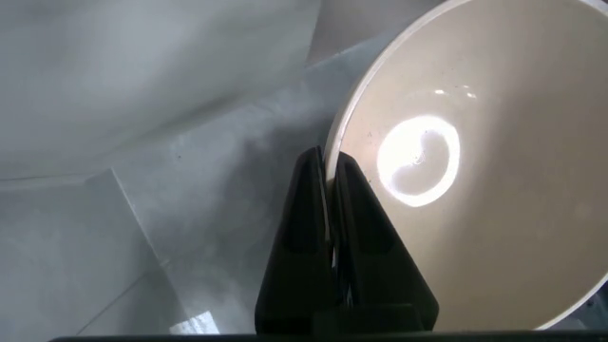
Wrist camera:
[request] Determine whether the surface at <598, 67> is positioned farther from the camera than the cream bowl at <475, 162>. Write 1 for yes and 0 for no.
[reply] 0
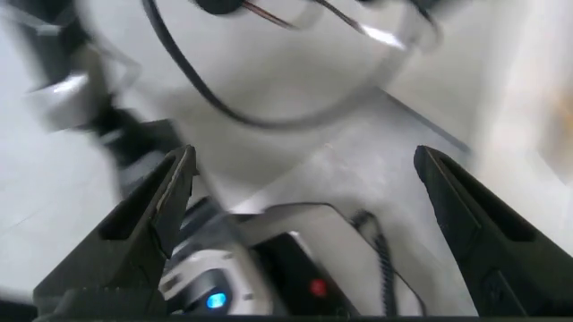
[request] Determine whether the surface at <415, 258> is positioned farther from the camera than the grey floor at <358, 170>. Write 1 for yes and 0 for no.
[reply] 0
